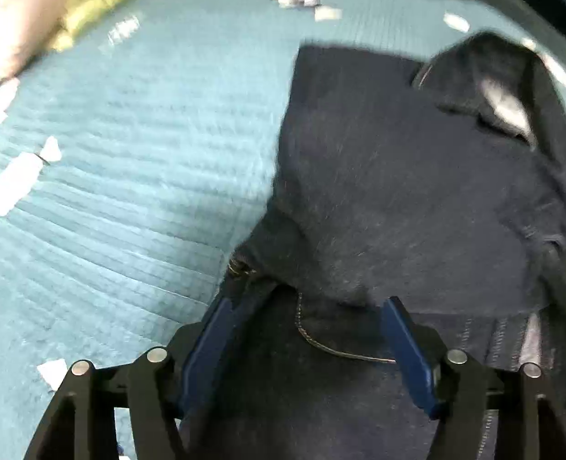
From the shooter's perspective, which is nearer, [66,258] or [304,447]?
[304,447]

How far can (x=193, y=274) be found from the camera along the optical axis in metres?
0.187

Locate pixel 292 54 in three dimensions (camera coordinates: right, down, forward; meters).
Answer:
(0.006, -0.181, 0.253)

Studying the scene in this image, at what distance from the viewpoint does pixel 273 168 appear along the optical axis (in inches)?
8.26

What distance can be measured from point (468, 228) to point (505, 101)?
0.648 ft

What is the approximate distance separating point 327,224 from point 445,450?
149 mm

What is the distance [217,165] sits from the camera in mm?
213

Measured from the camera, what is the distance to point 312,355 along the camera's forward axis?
156 millimetres

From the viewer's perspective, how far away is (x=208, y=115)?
22.9cm

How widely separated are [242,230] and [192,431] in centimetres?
14.4

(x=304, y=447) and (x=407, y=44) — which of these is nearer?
(x=304, y=447)

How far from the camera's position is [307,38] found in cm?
26.3

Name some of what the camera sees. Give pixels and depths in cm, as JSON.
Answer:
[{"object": "bedspread", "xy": [123, 162], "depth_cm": 21.8}, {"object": "jacket", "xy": [398, 172], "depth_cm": 19.2}]

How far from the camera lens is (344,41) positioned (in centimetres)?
26.1

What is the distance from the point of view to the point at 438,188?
188 mm

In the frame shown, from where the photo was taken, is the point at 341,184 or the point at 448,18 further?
the point at 448,18

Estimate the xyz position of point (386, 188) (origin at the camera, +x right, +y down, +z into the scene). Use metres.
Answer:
(0.072, -0.029, 0.188)

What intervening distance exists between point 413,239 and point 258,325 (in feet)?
0.379
